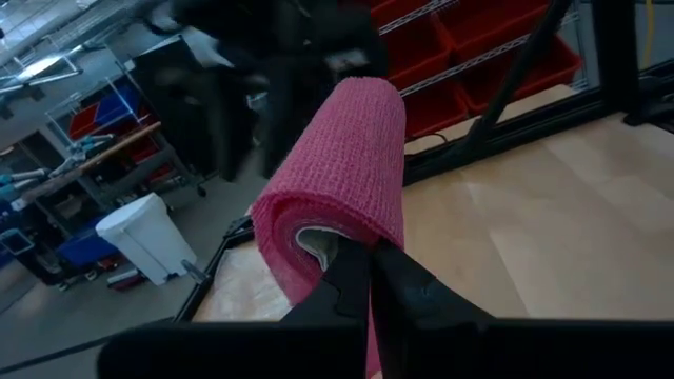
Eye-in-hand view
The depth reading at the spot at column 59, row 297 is 3.37 m.
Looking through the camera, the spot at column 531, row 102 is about 0.64 m away.
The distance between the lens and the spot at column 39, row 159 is 4.49 m.
